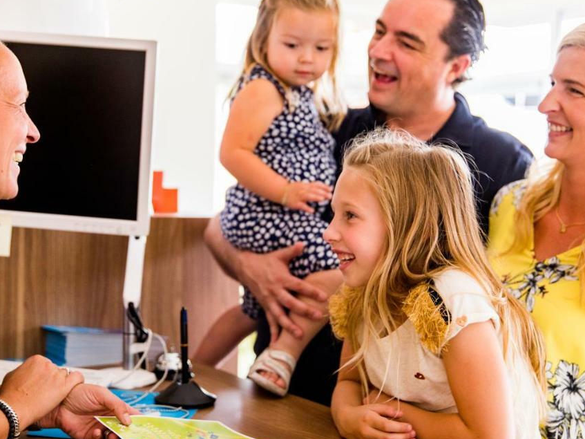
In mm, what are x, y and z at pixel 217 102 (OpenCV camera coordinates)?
(-640, -1000, 7038)

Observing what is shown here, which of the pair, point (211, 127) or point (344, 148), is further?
point (211, 127)

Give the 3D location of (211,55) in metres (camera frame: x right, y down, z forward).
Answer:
(-0.65, -1.32, 6.60)

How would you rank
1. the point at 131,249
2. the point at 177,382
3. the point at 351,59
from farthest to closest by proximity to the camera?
the point at 351,59
the point at 131,249
the point at 177,382

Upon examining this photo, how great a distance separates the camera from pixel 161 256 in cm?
237

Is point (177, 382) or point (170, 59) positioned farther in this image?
point (170, 59)

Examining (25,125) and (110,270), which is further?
(110,270)

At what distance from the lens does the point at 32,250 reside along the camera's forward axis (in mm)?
2149

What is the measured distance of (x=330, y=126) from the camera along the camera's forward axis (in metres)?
2.44

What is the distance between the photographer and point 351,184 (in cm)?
154

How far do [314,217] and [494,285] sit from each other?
80cm

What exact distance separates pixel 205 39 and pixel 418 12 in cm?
454

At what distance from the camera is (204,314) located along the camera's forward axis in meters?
2.48

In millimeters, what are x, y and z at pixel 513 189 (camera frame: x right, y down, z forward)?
(523, -72, 1997)

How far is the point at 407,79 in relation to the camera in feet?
7.31

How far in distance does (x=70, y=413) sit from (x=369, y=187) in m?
0.66

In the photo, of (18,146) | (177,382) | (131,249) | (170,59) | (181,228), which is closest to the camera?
(18,146)

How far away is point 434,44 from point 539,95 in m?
5.91

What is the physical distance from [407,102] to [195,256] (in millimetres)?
761

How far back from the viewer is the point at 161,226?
2366 mm

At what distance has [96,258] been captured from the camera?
2.21 metres

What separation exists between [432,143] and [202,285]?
0.80 metres

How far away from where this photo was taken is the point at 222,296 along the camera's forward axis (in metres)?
2.52
